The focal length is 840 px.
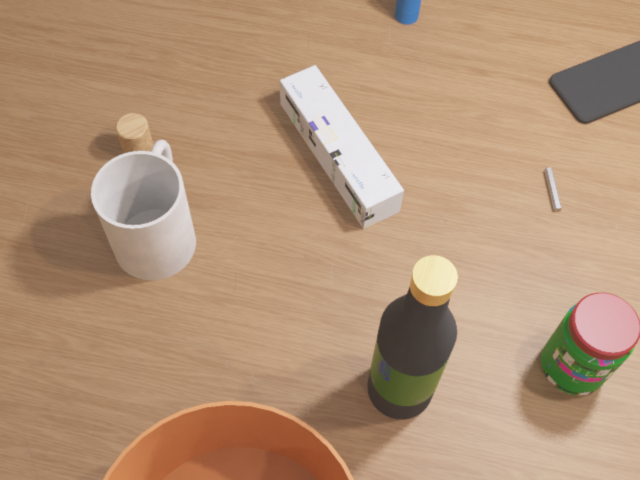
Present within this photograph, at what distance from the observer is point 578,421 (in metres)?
0.756

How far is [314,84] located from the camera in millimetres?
881

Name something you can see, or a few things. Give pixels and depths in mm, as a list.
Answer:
- box (341, 147): 844 mm

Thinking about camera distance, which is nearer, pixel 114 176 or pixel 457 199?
pixel 114 176

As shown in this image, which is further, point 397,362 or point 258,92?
point 258,92

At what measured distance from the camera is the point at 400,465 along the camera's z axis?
28.91 inches

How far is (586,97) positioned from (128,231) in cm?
51.8

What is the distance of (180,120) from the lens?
2.978ft

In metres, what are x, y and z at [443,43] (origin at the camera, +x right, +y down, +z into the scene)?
(0.142, -0.225, 0.966)

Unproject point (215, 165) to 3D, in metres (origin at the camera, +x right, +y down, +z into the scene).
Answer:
(-0.109, -0.078, 0.881)

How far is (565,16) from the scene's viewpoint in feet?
3.247

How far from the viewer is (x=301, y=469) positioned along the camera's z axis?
0.727 metres

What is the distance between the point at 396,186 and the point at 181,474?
0.334 m

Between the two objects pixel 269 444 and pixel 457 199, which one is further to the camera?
pixel 457 199

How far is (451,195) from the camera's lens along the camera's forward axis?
86.8 centimetres

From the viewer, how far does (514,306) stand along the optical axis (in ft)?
2.655

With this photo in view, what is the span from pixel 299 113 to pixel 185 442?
1.180 feet

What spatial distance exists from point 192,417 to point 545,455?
0.315 meters
